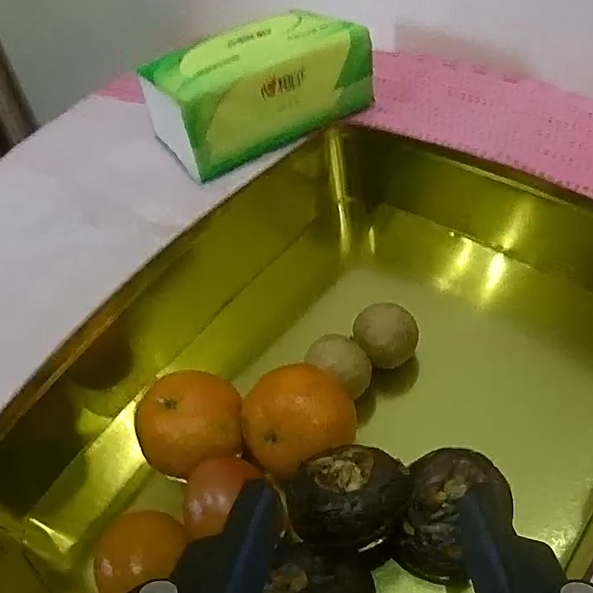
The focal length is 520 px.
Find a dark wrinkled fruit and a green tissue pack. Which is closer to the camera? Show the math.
Dark wrinkled fruit: at (346, 497), depth ≈ 13.4 cm
Green tissue pack: at (252, 87), depth ≈ 27.1 cm
Depths: 13.4 < 27.1
Answer: dark wrinkled fruit
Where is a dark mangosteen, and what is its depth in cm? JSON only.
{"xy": [427, 547], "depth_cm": 14.4}
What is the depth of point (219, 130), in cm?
27.6
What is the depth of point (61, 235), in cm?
28.6
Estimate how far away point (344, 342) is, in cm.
18.8
